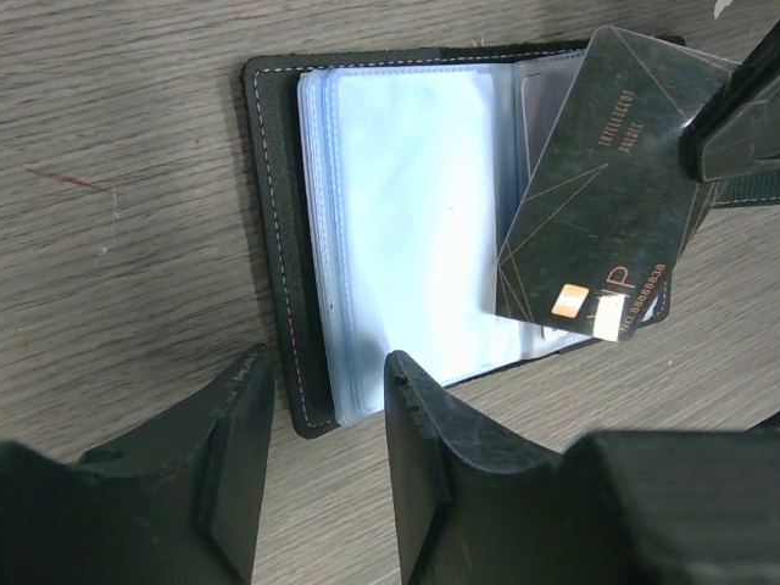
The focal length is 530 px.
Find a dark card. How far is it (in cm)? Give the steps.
Position in the image: (613, 210)
Opposite edges: (564, 329), (684, 48)
Size in the image = sqrt((684 - 564)**2 + (329 - 48)**2) = 306 px
True size ~ 8.3 cm
Depth = focal length * true size / size in the image = 530 * 8.3 / 306 = 14.4 cm
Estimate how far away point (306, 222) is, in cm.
14.1
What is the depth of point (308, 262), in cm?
14.4
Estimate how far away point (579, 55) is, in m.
0.158
